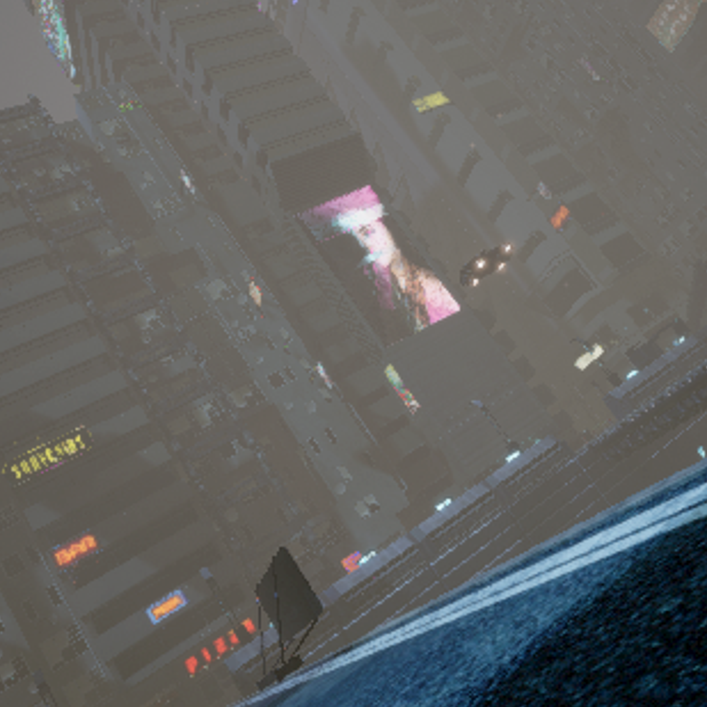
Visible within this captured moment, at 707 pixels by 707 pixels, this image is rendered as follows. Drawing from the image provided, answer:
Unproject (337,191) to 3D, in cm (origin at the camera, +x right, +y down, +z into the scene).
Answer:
(-112, -1439, 6493)

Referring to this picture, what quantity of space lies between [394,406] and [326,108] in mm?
27094

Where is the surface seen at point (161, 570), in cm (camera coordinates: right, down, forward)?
(-1174, 1353, 4709)

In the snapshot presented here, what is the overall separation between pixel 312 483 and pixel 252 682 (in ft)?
72.7

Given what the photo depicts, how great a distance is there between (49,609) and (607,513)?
49.5 m

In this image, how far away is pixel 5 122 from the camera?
200 ft

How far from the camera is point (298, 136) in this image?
2495 inches

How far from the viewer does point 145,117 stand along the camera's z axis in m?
66.1

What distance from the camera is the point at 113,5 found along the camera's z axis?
7327 cm

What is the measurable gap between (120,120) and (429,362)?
34213 mm

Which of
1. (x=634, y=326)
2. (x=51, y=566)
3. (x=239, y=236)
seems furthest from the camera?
(x=634, y=326)

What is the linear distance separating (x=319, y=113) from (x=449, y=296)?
65.1 feet

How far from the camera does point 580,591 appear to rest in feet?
10.2

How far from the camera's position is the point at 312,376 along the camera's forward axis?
188ft

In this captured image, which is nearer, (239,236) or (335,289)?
(335,289)

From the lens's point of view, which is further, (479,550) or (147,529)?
(147,529)

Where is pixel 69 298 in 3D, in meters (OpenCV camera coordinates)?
(-20.46, -4.07, 55.78)

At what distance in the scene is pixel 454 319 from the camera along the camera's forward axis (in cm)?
6174

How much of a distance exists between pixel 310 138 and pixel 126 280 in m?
19.4

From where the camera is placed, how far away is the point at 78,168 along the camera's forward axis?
5975 cm

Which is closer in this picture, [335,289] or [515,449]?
[515,449]

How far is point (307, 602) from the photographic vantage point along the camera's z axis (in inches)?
805

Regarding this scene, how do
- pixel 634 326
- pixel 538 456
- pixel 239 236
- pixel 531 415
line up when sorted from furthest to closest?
1. pixel 634 326
2. pixel 239 236
3. pixel 531 415
4. pixel 538 456
